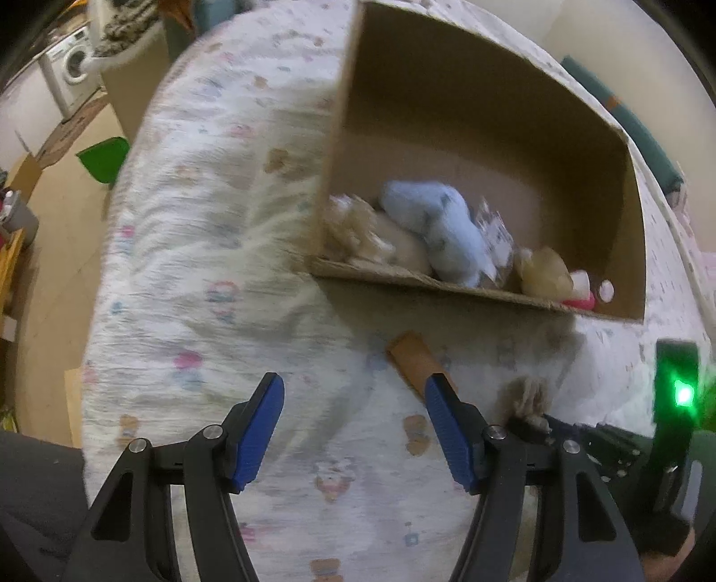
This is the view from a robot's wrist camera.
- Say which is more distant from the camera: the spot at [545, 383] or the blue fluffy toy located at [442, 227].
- The spot at [545, 383].
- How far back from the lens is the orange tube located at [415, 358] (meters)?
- 0.176 meters.
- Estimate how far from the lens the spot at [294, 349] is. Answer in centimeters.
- 16.1 centimeters.
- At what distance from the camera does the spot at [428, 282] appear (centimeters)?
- 10.6 centimeters.
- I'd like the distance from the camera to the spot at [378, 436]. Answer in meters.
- 0.158 meters.
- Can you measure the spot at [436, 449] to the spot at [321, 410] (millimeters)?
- 83 millimeters.
